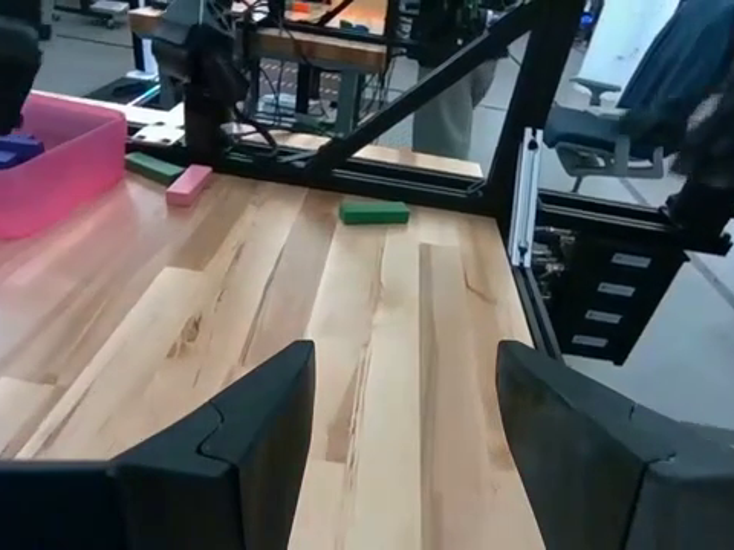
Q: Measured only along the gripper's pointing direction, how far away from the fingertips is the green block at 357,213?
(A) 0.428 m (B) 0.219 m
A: (A) 0.428 m
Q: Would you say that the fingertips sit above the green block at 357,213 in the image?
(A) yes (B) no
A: (B) no
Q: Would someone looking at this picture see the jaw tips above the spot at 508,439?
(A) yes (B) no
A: (A) yes
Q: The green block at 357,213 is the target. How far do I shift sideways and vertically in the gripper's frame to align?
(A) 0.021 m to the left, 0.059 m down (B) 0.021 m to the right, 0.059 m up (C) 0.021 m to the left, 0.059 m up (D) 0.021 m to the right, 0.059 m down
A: (A) 0.021 m to the left, 0.059 m down
